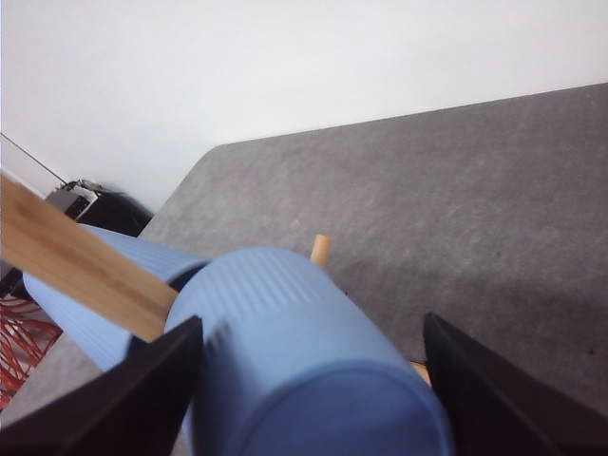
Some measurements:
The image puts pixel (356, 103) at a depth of 63.0 centimeters.
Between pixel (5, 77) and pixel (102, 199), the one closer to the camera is pixel (5, 77).
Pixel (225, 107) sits 79.9 centimeters from the camera.
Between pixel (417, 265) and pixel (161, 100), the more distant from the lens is pixel (161, 100).
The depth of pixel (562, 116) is 43.3 centimeters.
